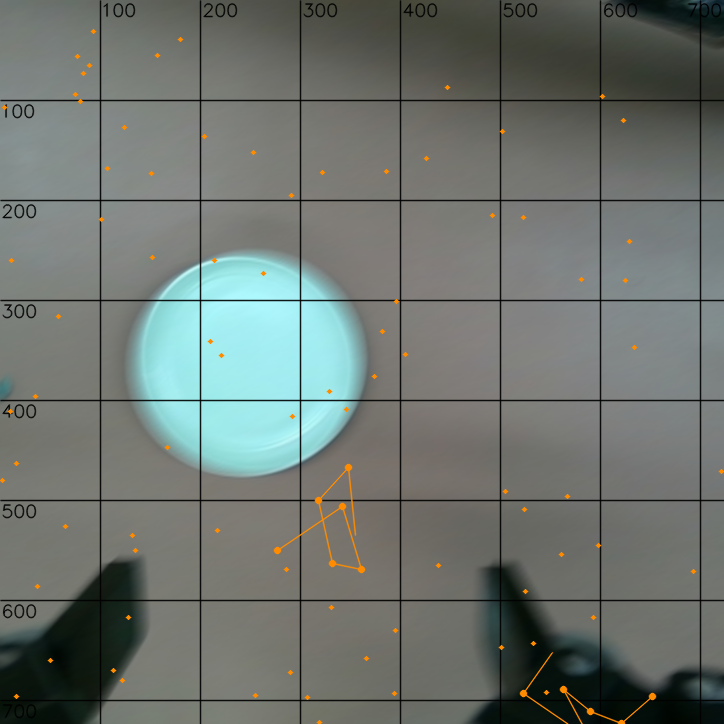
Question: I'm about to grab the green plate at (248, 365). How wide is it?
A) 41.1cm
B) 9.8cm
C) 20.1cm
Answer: C

